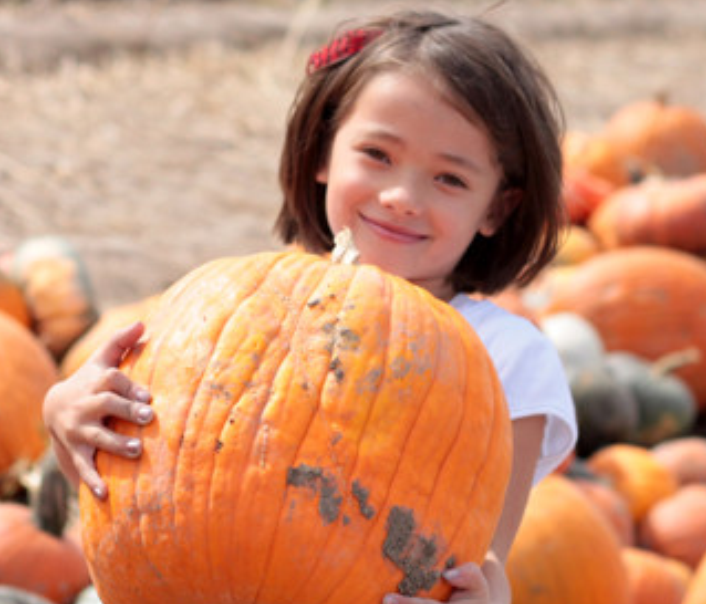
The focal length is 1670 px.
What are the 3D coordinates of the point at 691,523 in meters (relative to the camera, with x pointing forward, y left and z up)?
(6.21, -1.26, -0.82)

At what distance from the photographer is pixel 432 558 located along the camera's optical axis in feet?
7.42

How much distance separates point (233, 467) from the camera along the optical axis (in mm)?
2198

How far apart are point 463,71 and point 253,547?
93 cm

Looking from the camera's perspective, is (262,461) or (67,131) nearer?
(262,461)

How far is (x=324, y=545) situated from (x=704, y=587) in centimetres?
326

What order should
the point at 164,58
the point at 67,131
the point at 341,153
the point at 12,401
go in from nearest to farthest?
the point at 341,153
the point at 12,401
the point at 67,131
the point at 164,58

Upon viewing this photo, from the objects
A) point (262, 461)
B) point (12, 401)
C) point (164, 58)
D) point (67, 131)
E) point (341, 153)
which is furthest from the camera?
point (164, 58)

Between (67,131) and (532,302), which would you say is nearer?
(532,302)

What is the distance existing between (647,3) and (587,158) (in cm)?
760

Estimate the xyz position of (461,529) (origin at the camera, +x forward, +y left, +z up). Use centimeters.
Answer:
(230, -15, -31)

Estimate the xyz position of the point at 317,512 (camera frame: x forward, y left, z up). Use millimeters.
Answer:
(2189, 47, -277)

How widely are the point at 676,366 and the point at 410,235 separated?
190 inches

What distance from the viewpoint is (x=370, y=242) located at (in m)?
2.71

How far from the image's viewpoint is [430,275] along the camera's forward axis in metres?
2.80

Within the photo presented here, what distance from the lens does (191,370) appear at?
2274 mm

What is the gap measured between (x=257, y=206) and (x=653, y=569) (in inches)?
156

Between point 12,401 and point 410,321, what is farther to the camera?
point 12,401

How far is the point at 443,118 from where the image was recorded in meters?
2.71

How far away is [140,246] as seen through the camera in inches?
318

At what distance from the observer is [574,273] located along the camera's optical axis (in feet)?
25.1

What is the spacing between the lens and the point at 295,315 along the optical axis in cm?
231

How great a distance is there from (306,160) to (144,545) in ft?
3.17
